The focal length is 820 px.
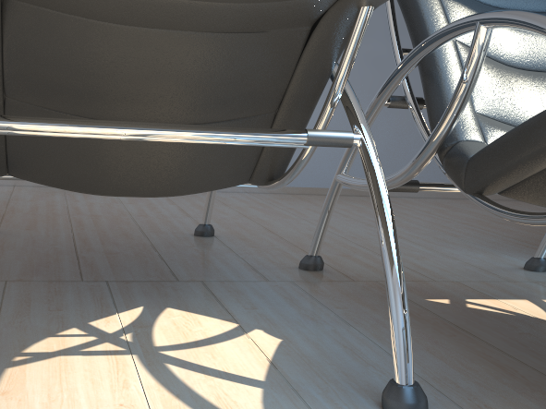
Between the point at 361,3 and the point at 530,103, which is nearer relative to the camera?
the point at 361,3

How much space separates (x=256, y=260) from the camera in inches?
100

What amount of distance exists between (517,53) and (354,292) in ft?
2.41

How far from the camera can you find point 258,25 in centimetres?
139

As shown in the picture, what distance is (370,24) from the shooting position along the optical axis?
467 centimetres

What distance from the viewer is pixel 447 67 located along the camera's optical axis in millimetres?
1827

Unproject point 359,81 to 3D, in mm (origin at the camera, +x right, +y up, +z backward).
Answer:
(500, 708, -4691)

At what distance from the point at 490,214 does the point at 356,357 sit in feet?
9.14

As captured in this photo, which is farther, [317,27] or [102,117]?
[102,117]

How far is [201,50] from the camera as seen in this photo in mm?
1446

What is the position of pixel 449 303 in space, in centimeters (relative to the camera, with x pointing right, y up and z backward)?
(45, -25, -212)

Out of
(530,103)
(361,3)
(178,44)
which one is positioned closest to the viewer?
(361,3)

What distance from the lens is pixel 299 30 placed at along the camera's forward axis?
149 cm

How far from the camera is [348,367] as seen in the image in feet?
5.02

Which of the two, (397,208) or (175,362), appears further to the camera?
(397,208)

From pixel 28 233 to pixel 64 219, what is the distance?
374mm

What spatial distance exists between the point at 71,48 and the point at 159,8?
0.24 m

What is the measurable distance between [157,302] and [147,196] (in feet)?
0.87

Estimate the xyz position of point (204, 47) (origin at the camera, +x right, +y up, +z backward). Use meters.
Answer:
(-0.12, 0.28, -1.44)

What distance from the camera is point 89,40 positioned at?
140 centimetres

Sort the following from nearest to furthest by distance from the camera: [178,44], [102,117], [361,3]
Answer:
[361,3] → [178,44] → [102,117]

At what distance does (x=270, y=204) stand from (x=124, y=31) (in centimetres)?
273

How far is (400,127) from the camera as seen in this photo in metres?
4.79
